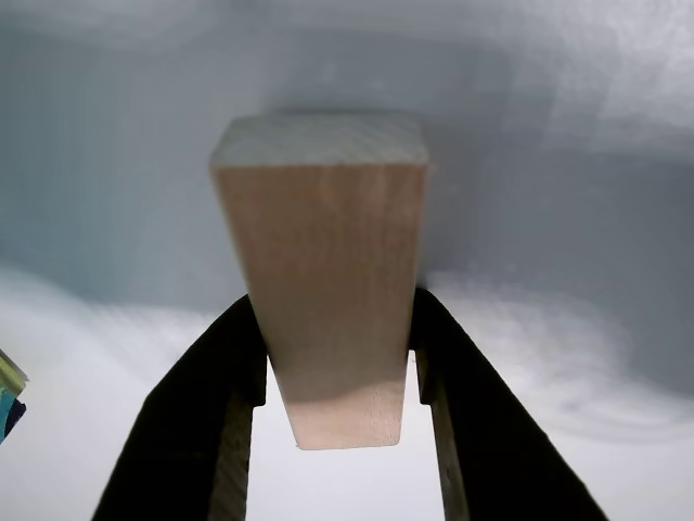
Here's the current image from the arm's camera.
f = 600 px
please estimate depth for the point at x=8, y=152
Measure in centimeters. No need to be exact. Approx. 12 centimeters
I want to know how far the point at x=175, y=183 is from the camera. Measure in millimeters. Approx. 118 millimeters
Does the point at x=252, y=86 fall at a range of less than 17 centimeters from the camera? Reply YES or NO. YES
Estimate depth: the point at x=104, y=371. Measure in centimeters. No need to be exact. Approx. 16 centimeters
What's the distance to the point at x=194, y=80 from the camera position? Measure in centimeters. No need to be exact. Approx. 10 centimeters
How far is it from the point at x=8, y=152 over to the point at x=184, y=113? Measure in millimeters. Approx. 55 millimeters
